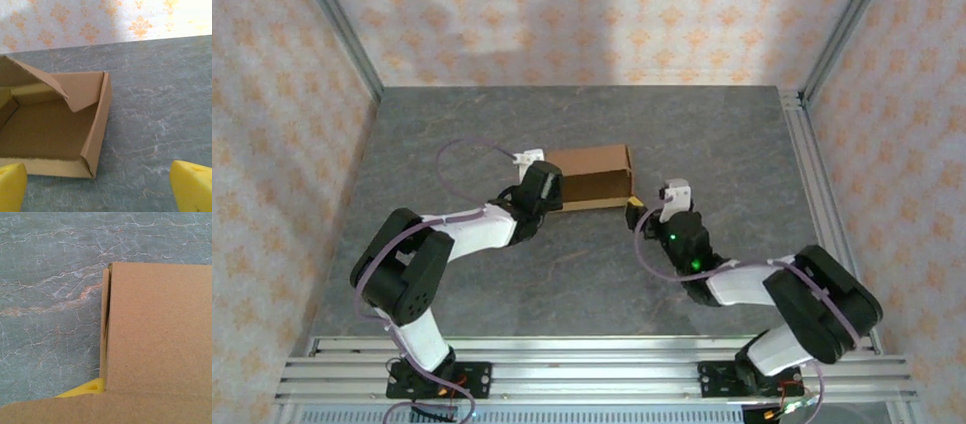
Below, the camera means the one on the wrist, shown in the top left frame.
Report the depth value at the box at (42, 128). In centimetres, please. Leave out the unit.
28.0
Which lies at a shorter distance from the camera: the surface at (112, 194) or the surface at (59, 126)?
surface at (112, 194)
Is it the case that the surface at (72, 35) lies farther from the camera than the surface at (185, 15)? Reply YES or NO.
YES
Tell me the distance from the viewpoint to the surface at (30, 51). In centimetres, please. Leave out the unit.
55.8
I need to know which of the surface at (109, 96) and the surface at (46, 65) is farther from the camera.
surface at (46, 65)
